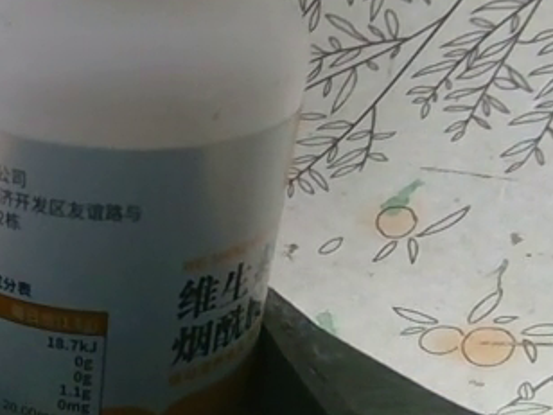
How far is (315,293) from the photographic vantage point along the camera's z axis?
184 millimetres

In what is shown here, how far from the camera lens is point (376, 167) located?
161 mm

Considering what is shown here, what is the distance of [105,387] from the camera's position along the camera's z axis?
9.3cm

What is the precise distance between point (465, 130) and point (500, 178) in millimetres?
13

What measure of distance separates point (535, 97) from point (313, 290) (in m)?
0.06

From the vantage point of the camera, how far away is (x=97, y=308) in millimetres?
87

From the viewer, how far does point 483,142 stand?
0.16 metres

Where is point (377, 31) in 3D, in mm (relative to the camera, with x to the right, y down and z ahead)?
(17, -31, 143)

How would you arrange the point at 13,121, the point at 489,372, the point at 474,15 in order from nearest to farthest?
the point at 13,121, the point at 474,15, the point at 489,372

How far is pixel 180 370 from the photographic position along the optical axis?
9.7 centimetres

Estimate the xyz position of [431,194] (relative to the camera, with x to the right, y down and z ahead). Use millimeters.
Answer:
(30, -3, 165)

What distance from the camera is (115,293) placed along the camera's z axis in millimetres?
87

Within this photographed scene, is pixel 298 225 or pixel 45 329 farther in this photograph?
pixel 298 225

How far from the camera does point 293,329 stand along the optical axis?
4.35 inches

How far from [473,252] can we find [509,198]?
15 mm

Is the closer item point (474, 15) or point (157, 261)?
point (157, 261)

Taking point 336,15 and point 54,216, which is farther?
point 336,15

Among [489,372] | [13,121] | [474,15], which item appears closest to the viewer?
[13,121]

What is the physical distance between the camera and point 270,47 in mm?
86

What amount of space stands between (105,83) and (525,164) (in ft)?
0.34

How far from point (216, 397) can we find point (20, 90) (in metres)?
0.05

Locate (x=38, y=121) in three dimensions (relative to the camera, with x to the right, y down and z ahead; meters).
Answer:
(-0.024, -0.009, 0.077)

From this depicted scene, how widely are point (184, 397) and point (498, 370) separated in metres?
0.11
